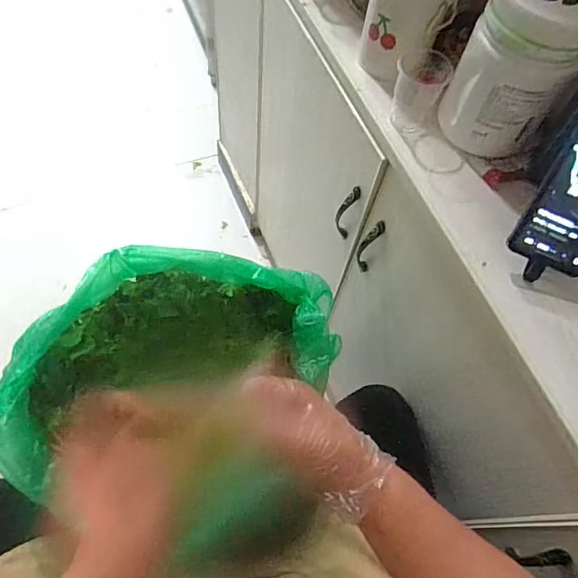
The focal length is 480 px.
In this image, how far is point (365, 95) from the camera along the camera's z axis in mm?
586

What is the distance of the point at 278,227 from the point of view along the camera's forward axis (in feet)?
3.747

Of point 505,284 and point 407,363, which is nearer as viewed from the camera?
point 505,284

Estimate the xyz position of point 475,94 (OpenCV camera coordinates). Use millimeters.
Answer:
(189, -197, 504)

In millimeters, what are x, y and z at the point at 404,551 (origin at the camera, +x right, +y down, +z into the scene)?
(91, 210, 379)

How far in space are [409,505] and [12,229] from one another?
134.1cm

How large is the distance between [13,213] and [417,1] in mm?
1264

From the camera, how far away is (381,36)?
1.836ft

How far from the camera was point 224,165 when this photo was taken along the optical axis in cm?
140.2

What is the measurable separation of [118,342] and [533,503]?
1.692 feet

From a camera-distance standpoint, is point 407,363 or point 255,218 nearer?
point 407,363

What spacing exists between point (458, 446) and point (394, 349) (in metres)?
0.165

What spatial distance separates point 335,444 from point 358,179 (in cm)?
39.7

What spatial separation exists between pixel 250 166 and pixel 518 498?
36.91 inches

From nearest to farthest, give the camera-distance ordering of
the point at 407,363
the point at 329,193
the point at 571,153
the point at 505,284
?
the point at 571,153, the point at 505,284, the point at 407,363, the point at 329,193

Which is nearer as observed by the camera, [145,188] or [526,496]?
[526,496]

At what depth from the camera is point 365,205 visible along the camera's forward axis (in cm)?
66.6

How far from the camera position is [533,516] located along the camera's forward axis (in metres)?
0.510

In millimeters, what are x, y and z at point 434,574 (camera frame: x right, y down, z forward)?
(112, 221, 368)

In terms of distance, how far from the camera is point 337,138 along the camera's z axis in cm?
67.9

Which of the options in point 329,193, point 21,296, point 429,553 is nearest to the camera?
point 429,553

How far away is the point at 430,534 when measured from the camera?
377 millimetres

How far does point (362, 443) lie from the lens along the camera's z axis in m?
0.388
